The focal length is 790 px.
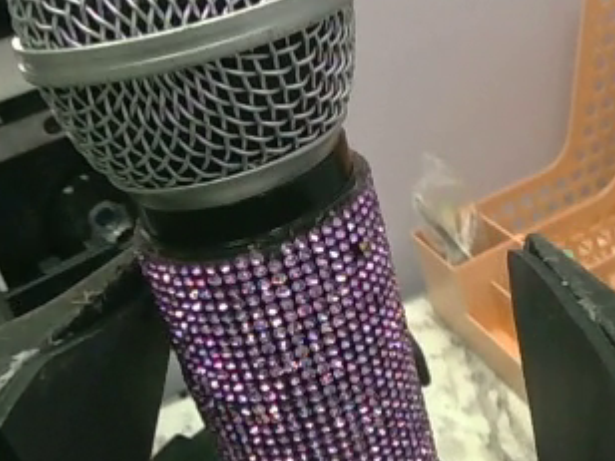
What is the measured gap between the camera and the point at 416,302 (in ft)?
2.551

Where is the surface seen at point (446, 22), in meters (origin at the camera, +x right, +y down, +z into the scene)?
(0.134, -0.200, 0.734)

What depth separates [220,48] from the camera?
93mm

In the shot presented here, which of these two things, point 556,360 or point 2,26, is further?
point 2,26

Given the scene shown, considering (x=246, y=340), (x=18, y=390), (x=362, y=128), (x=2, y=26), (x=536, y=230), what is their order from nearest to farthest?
(x=18, y=390) < (x=246, y=340) < (x=2, y=26) < (x=536, y=230) < (x=362, y=128)

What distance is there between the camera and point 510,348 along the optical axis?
2.083ft

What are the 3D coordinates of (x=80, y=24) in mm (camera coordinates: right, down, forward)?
(-27, -25, 95)

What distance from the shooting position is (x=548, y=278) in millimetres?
117

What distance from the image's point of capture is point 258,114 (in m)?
0.099

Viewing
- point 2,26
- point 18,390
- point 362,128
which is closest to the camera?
point 18,390

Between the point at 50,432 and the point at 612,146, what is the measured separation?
742mm

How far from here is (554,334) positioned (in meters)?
0.114

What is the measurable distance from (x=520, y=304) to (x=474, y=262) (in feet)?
1.702

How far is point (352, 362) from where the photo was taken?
11.4 cm

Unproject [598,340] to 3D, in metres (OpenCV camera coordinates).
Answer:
(0.034, 0.013, 0.091)

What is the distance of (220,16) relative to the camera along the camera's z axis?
0.302 feet

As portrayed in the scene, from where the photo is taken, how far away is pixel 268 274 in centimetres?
10.7

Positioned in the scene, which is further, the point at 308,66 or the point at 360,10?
the point at 360,10

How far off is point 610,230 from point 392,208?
0.704ft

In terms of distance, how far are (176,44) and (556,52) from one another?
0.751 m

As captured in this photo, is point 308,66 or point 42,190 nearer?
point 308,66

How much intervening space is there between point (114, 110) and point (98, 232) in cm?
13.9
